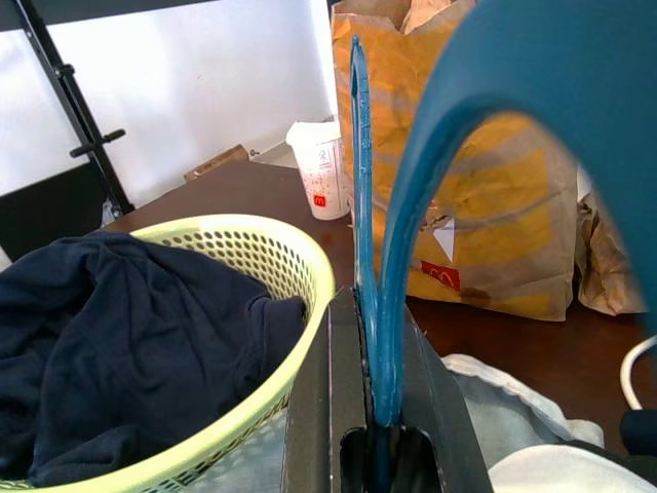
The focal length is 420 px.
The point at (598,217) is at a depth of 31 centimetres.
The point at (152,291) sits 39 centimetres from the camera.
The estimated distance from the point at (498,415) to the point at (152,291) is 31 centimetres.
Of the point at (498,415) and the point at (545,333), the one with the larger depth is the point at (545,333).
In the real scene, the point at (614,415) and the point at (562,368) are separated by 4 centimetres, point to point.
In this image, the point at (562,368) is behind the point at (419,336) by roughly 22 centimetres.
Seen from the camera, the point at (614,415) lies at a depth of 27 centimetres.
